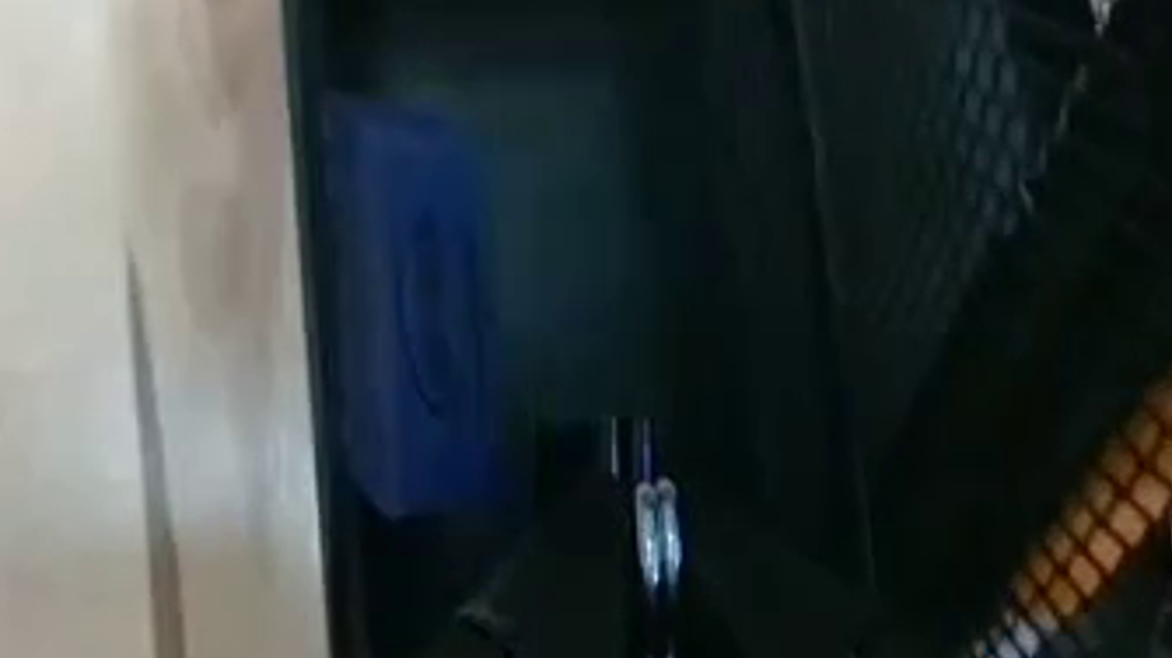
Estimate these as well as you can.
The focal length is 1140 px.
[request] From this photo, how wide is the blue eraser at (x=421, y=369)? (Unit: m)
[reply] Roughly 0.019 m.
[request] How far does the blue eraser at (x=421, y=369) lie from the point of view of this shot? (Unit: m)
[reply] Looks like 0.132 m.
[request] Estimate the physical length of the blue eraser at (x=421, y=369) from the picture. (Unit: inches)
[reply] Best guess, 1.8 in.
